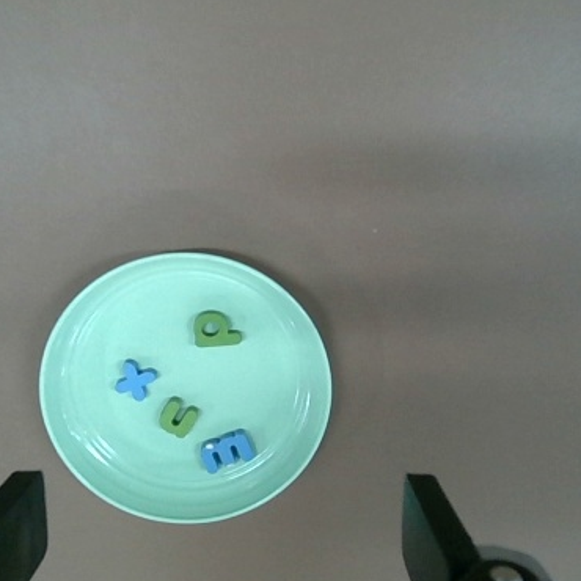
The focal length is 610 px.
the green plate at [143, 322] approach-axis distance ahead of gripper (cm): 27
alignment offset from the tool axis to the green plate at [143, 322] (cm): 7 left, 1 up
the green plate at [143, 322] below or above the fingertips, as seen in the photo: above
